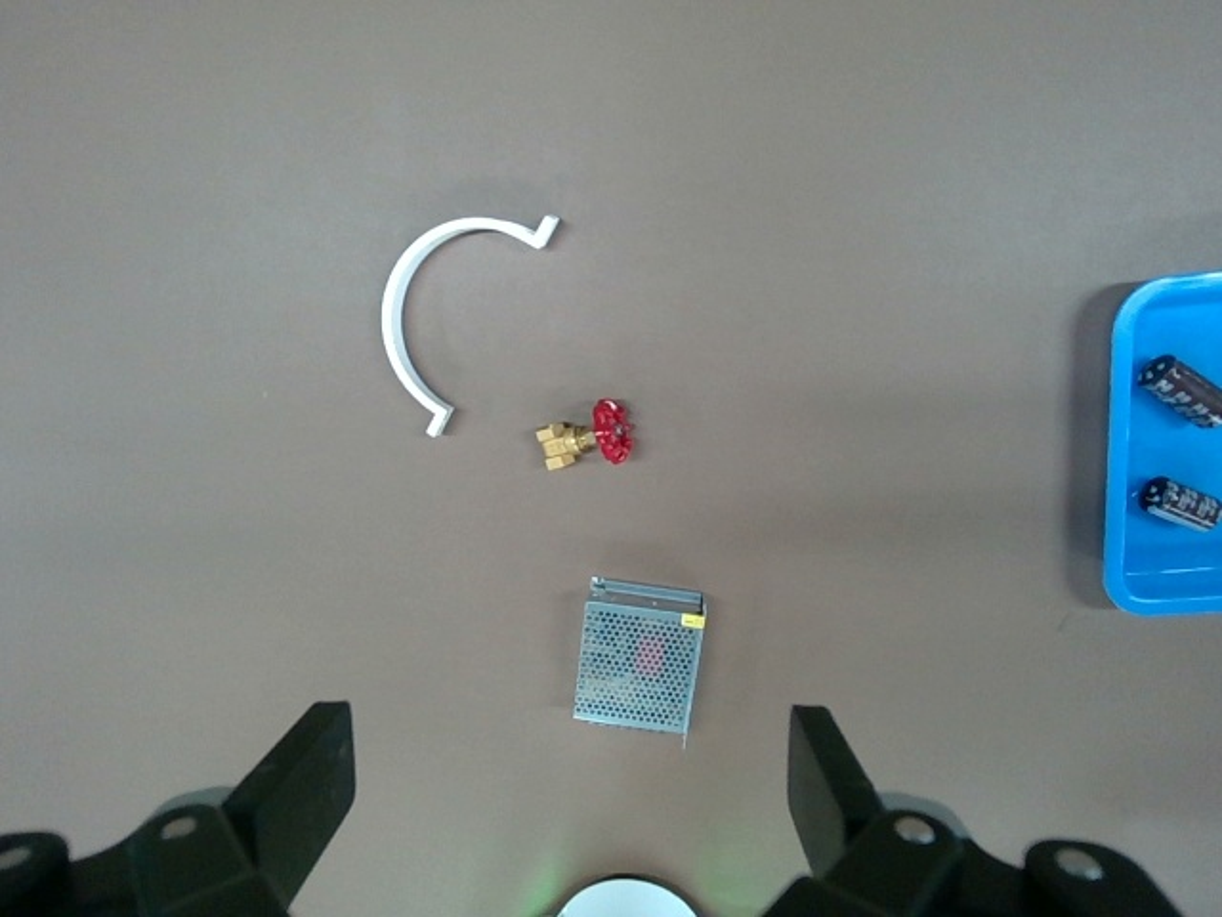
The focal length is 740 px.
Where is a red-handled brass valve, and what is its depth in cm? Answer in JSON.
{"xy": [562, 440], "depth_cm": 59.5}
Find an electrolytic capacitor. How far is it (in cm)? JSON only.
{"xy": [1169, 377], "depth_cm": 55.2}
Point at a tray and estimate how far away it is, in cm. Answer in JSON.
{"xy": [1159, 564], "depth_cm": 60.7}
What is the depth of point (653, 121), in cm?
56.4
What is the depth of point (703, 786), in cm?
67.8
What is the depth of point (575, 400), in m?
0.613
